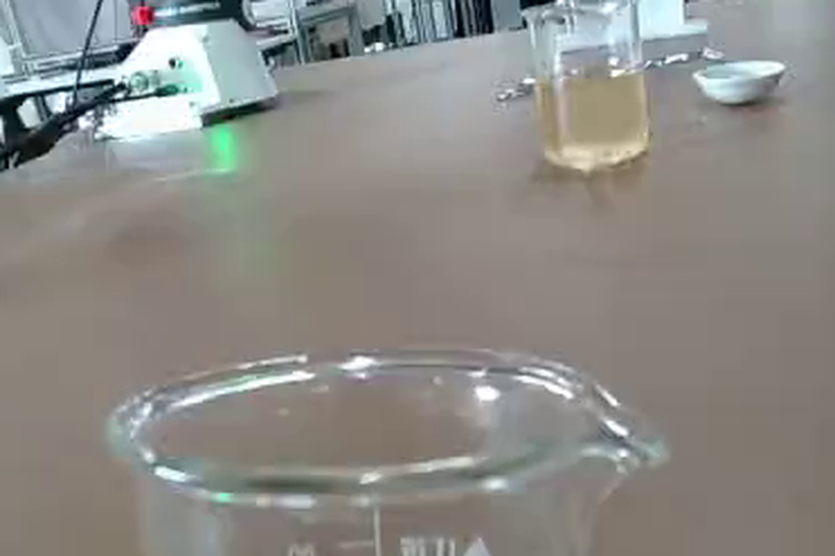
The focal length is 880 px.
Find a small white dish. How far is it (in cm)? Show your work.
Pixel: (732, 84)
Edge pixels: (698, 83), (777, 83)
Apparent size = 777 - 698 = 79 px
Physical size: about 5.8 cm
Distance from the camera = focal length * physical size / apparent size = 880 * 5.8 / 79 = 64.6 cm
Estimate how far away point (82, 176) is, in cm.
84.5
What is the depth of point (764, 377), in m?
0.273
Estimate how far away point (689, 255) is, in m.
0.384
